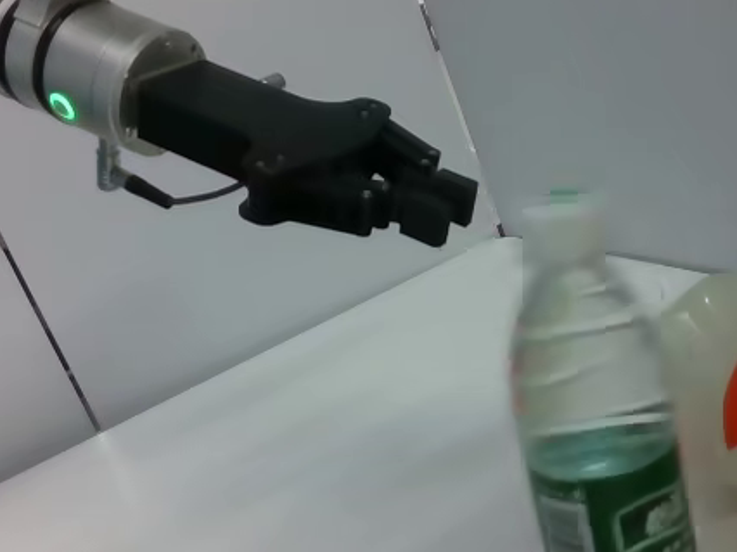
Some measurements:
From where this photo was taken, how far away is pixel (68, 251) (centimetres)? 88.1 cm.
I want to know how far the bottle at pixel (596, 452) is from the camera. Report lengths in centimetres. 37.4 cm.
how far away is pixel (680, 218) from the camera in this shot
Report lengths in centimetres. 73.5 cm.
Is it the case that pixel (243, 224) lies farther from the camera than pixel (511, 490)? (Y/N) Y.
Estimate depth: pixel (660, 500). Report lengths in centimetres. 37.9 cm.
Check whether the distance from the camera to pixel (734, 397) exceeds 80 cm. (Y/N) N.
